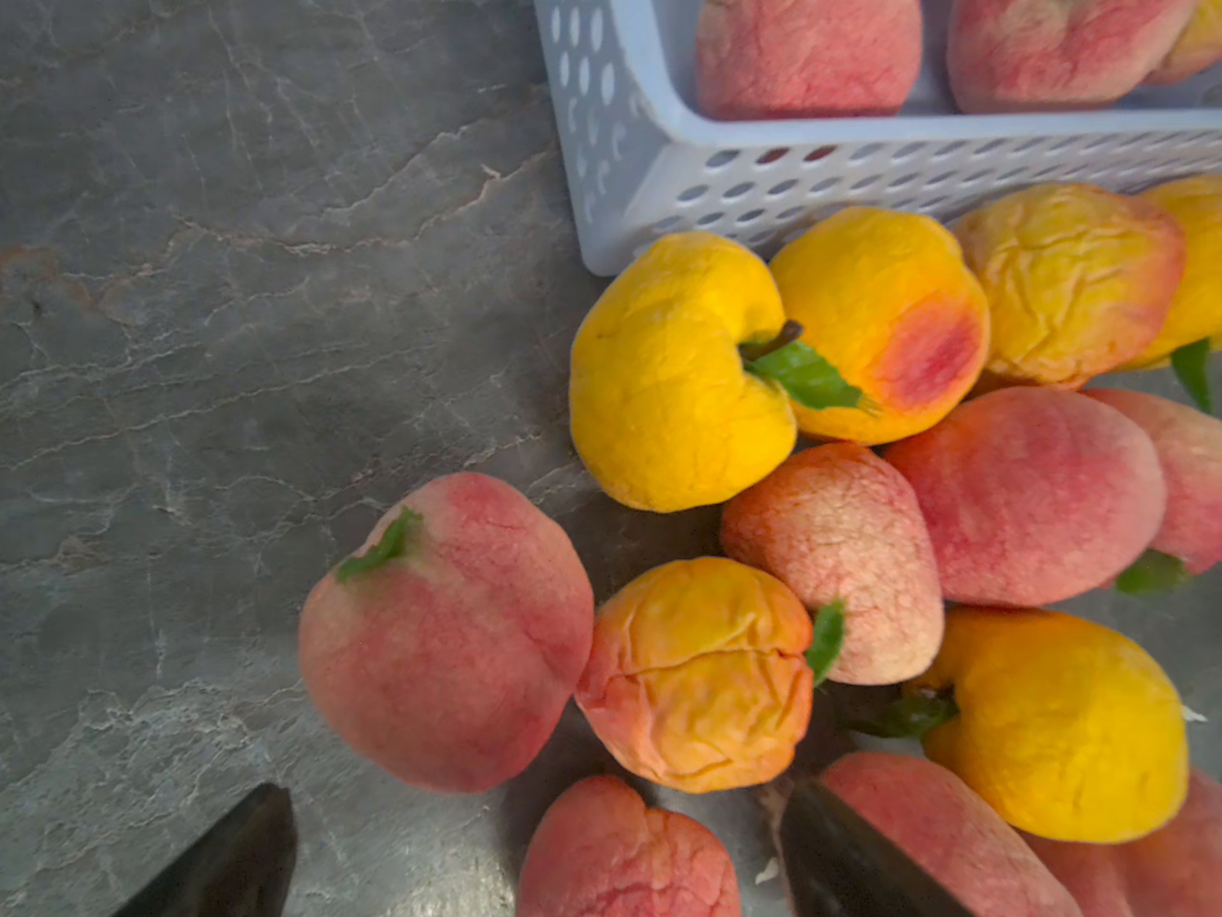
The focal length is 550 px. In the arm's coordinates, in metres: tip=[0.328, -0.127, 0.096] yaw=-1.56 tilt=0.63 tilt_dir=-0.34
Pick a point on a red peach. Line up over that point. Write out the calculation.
Red peach: at (444, 641)
Going straight down, the gripper lands at: (504, 751)
Error right in the image ≈ -0.014 m
Error up in the image ≈ 0.024 m
Image right, in the arm's axes = (cos(yaw), sin(yaw)) = (cos(-1.56), sin(-1.56)) = (0.011, -1.000)
Image up, in the arm's axes = (-sin(yaw), cos(yaw)) = (1.000, 0.011)
Move = error right · image right + error up · image up = -0.014 · (0.011, -1.000) + 0.024 · (1.000, 0.011) = (0.024, 0.014) m
Target = tip + move = (0.328, -0.127) + (0.024, 0.014) = (0.352, -0.113) m
Length of the move = √(0.024² + 0.014²) = 0.028 m
Lined up to begin with (within 0.02 m)? 0.028 ≥ 0.02, so no
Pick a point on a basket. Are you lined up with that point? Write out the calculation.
Basket: at (662, 168)
Going straight down, the gripper lands at: (504, 751)
Error right in the image ≈ 0.037 m
Error up in the image ≈ 0.130 m
Image right, in the arm's axes = (cos(yaw), sin(yaw)) = (cos(-1.56), sin(-1.56)) = (0.011, -1.000)
Image up, in the arm's axes = (-sin(yaw), cos(yaw)) = (1.000, 0.011)
Move = error right · image right + error up · image up = 0.037 · (0.011, -1.000) + 0.130 · (1.000, 0.011) = (0.130, -0.036) m
Target = tip + move = (0.328, -0.127) + (0.130, -0.036) = (0.458, -0.163) m
Length of the move = √(0.130² + (-0.036)²) = 0.135 m
Lined up (within 0.02 m)? 0.135 ≥ 0.02, so no
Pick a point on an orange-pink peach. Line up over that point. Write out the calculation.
Orange-pink peach: at (1032, 475)
Going straight down, the gripper lands at: (504, 751)
Error right in the image ≈ 0.154 m
Error up in the image ≈ 0.062 m
Image right, in the arm's axes = (cos(yaw), sin(yaw)) = (cos(-1.56), sin(-1.56)) = (0.011, -1.000)
Image up, in the arm's axes = (-sin(yaw), cos(yaw)) = (1.000, 0.011)
Move = error right · image right + error up · image up = 0.154 · (0.011, -1.000) + 0.062 · (1.000, 0.011) = (0.064, -0.153) m
Target = tip + move = (0.328, -0.127) + (0.064, -0.153) = (0.392, -0.280) m
Length of the move = √(0.064² + (-0.153)²) = 0.166 m
Lined up to begin with (within 0.02 m)? 0.166 ≥ 0.02, so no
